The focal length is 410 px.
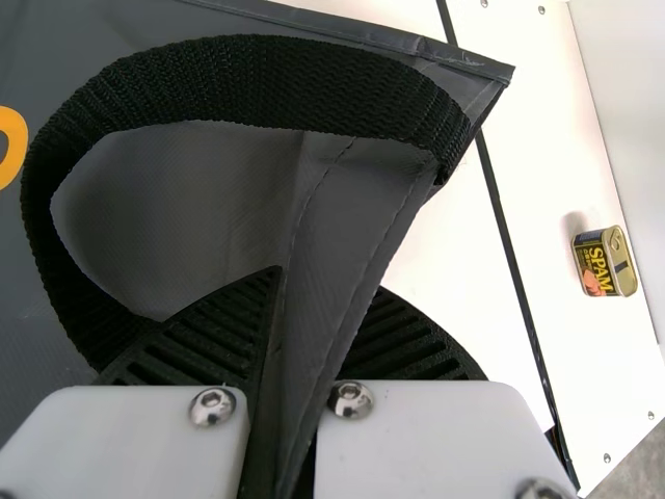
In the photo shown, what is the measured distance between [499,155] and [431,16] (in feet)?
0.638

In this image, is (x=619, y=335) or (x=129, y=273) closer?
(x=129, y=273)

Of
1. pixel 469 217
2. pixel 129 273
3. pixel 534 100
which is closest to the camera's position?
pixel 129 273

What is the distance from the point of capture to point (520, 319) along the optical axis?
0.512m

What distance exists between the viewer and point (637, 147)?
628mm

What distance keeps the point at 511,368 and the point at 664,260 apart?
0.366 meters

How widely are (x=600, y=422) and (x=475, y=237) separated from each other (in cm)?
33.9

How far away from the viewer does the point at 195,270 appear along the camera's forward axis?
0.867 feet

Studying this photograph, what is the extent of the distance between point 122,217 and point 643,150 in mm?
728

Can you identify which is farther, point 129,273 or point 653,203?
point 653,203

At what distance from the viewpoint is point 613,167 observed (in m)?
0.660

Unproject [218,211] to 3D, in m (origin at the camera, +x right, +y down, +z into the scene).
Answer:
(-0.077, -0.021, 0.274)

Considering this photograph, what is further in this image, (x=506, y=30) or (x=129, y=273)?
(x=506, y=30)

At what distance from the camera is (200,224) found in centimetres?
27.0

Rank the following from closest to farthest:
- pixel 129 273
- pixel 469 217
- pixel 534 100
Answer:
pixel 129 273 → pixel 469 217 → pixel 534 100

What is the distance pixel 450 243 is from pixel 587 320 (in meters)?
0.278

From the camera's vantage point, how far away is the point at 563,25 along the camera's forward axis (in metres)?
0.640

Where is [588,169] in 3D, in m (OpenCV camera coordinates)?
(0.399, -0.114, 0.625)

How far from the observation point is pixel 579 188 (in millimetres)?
607

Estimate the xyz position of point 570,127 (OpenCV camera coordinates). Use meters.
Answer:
(0.366, -0.178, 0.616)

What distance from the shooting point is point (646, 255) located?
2.147 ft

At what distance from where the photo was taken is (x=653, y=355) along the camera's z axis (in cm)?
65.2

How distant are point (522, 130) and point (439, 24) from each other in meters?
0.184
